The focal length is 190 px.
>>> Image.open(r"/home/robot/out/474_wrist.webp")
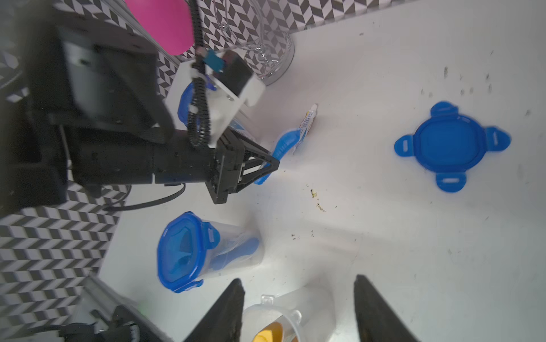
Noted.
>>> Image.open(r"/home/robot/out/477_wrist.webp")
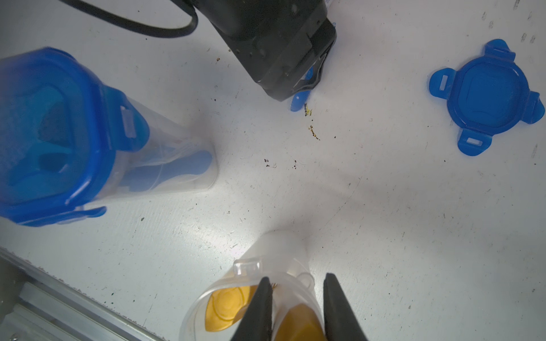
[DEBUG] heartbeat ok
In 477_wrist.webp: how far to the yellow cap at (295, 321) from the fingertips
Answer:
2.1 centimeters
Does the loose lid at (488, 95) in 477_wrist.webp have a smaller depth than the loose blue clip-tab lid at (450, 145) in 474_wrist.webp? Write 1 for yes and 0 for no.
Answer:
1
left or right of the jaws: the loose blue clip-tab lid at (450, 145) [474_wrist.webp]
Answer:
Right
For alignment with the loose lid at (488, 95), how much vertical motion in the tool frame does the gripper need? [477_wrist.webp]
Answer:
Up by 7.2 centimeters
